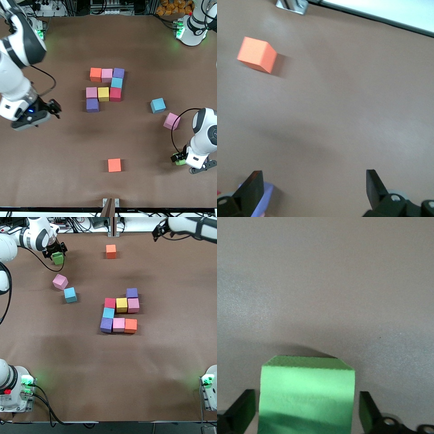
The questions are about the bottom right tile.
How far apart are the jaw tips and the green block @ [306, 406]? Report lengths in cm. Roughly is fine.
The gap is 5 centimetres.
